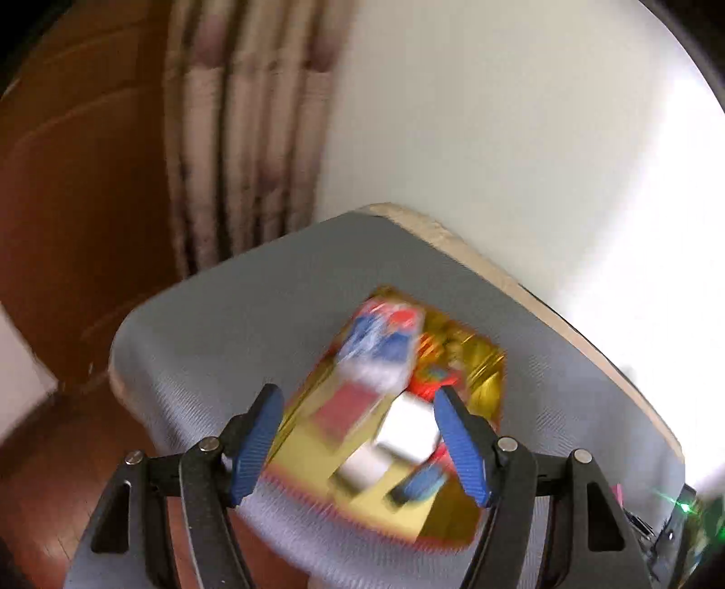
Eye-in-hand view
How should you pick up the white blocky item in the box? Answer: Grip opposite sides gently, then lift straight up.
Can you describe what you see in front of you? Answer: I see a grey padded surface against a pale wall, with a patterned curtain and brown flooring off to the left. An open, gold-lined box sits on the surface, holding a mix of small items in white, red, blue and other colours. The view is somewhat blurry.
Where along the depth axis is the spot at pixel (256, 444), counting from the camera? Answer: 78 mm
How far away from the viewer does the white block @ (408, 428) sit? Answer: 232 mm
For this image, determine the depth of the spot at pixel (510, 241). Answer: 511 mm
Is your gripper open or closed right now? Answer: My gripper is open, with a wide gap between its two fingers.
